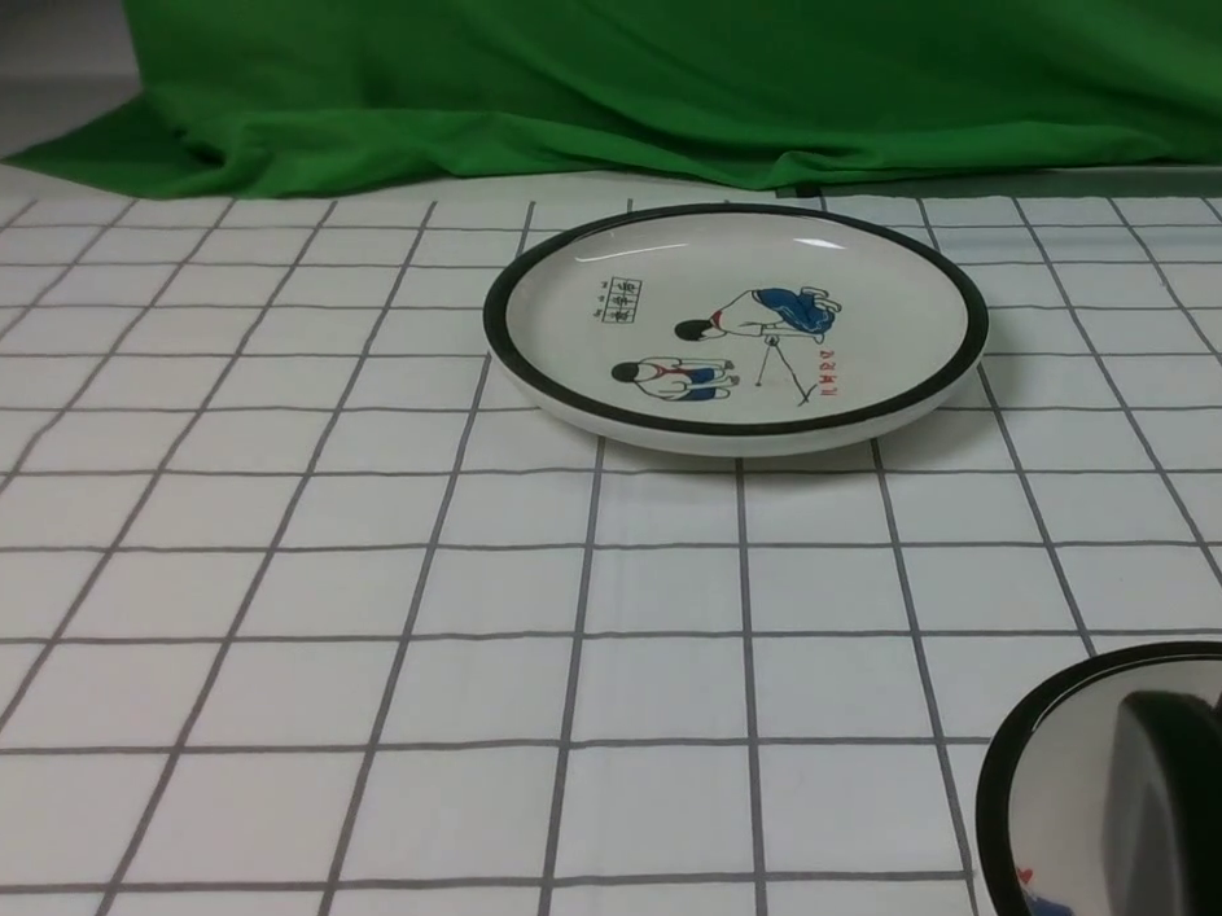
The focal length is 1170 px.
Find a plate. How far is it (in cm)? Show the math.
Position in the image: (714, 328)
Edges: (486, 331), (986, 331)
Span in the image = 986 − 486 = 500 px
Physical span ≈ 18.0 cm
Depth = focal length × physical span ÷ span in the image = 1170 × 18.0 ÷ 500 = 42.1 cm
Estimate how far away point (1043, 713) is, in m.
0.233
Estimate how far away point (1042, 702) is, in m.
0.236
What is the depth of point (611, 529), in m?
0.363
